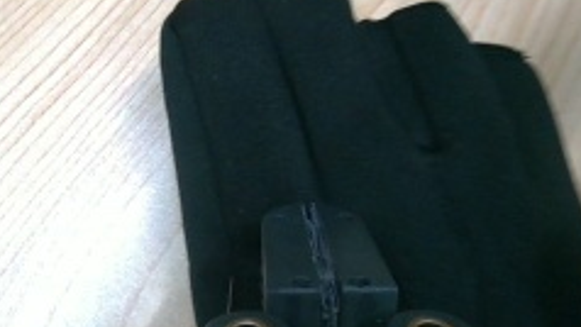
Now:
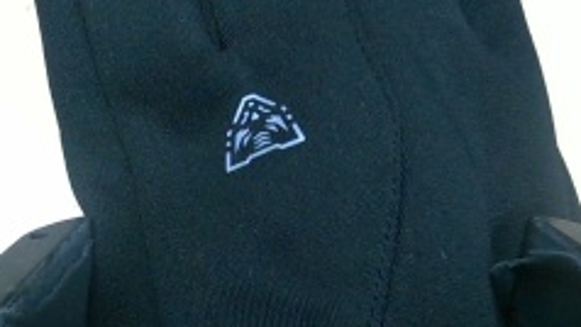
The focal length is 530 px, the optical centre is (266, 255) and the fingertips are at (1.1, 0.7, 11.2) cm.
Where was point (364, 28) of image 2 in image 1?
[447, 195]
